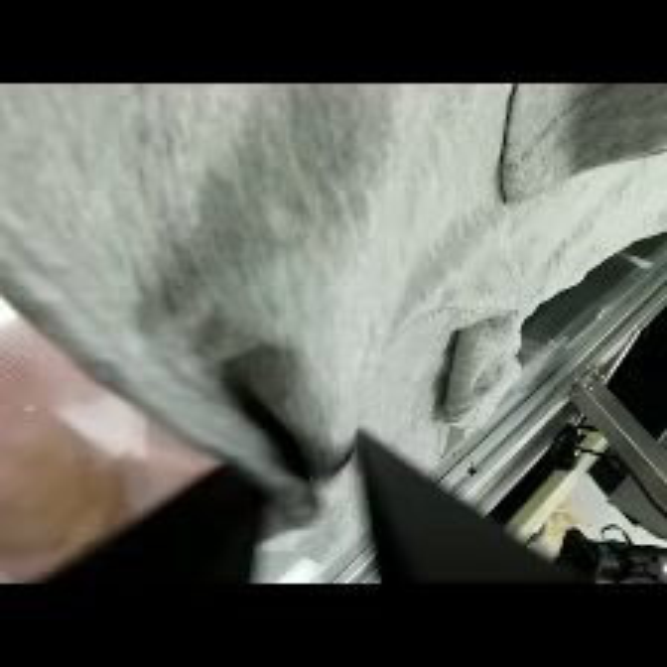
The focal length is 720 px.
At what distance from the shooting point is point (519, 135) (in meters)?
0.253

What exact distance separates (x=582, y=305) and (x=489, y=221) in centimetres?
28.0

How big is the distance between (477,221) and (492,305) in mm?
70

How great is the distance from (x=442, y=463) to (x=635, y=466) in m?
0.162

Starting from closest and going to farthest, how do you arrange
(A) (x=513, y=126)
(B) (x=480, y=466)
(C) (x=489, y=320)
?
1. (A) (x=513, y=126)
2. (C) (x=489, y=320)
3. (B) (x=480, y=466)

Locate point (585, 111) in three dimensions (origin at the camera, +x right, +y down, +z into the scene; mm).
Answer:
(99, -85, 259)

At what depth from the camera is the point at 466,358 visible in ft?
1.181

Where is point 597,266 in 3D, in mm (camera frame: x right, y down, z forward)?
(206, -56, 514)

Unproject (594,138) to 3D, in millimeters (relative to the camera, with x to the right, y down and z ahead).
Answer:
(107, -78, 270)

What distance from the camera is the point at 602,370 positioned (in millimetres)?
636

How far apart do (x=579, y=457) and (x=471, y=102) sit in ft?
2.018

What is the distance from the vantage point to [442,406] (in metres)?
0.400

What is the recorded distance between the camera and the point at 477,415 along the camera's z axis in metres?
0.415

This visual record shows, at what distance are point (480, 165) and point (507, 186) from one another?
2.6 centimetres

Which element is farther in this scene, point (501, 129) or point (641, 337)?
point (641, 337)

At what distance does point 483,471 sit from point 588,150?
0.281 meters

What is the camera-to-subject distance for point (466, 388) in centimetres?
38.1

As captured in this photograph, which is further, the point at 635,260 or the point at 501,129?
the point at 635,260

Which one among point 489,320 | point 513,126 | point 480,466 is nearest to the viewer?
point 513,126

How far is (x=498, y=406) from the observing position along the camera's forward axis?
0.535 meters

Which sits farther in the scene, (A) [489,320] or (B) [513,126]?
(A) [489,320]

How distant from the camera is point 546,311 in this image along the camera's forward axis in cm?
48.1

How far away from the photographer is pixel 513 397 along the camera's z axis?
0.536m
